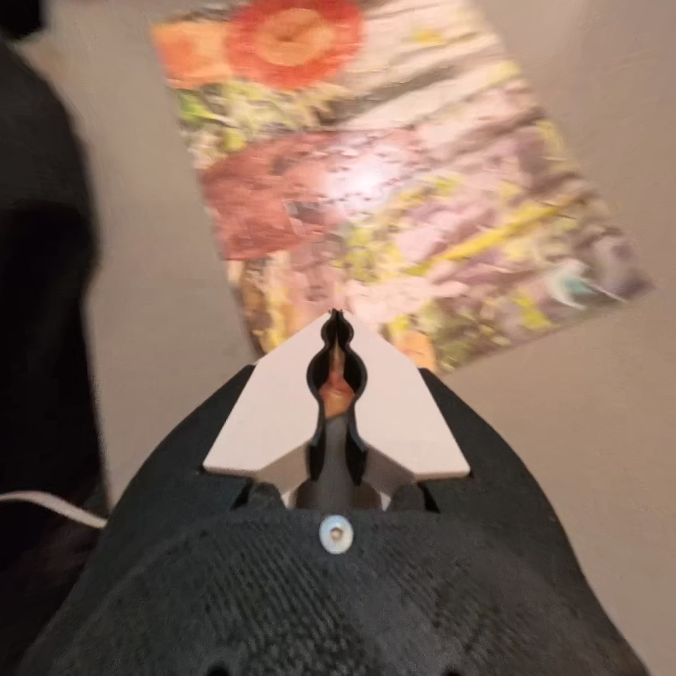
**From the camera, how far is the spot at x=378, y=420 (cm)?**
7.6 centimeters

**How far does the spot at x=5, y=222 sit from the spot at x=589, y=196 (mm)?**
306 millimeters

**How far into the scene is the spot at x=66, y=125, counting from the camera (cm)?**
17.0 centimeters

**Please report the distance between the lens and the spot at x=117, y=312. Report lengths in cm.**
16.0 centimeters

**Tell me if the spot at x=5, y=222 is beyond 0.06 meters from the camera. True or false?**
true

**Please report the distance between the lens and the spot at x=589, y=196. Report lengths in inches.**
6.7 inches

